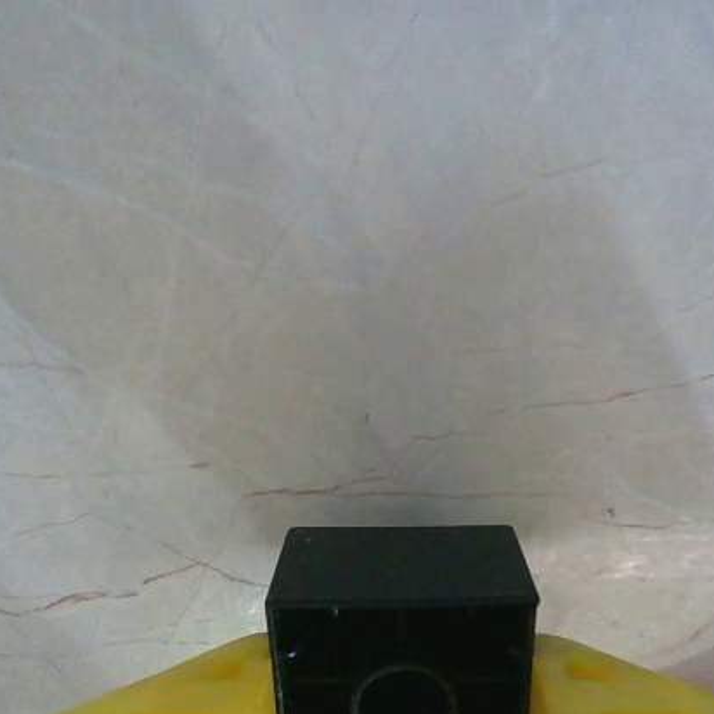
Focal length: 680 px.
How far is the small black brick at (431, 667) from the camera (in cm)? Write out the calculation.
Physical span ~ 3.0 cm
Edge pixels: (273, 669), (529, 666)
Apparent span = sqrt((529 - 273)**2 + (669 - 666)**2) = 256 px
Distance = focal length * physical span / apparent span = 680 * 3.0 / 256 = 8.0 cm
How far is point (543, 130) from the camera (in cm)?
9.3
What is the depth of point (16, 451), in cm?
10.5
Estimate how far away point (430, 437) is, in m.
0.11
